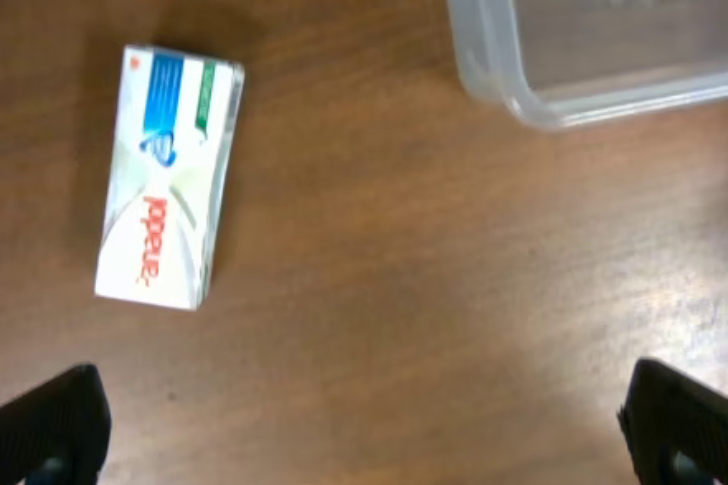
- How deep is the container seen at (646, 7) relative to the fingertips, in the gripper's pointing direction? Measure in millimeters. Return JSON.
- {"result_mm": 235}
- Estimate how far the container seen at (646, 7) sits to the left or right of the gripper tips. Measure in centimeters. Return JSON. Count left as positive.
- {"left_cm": -15.0}
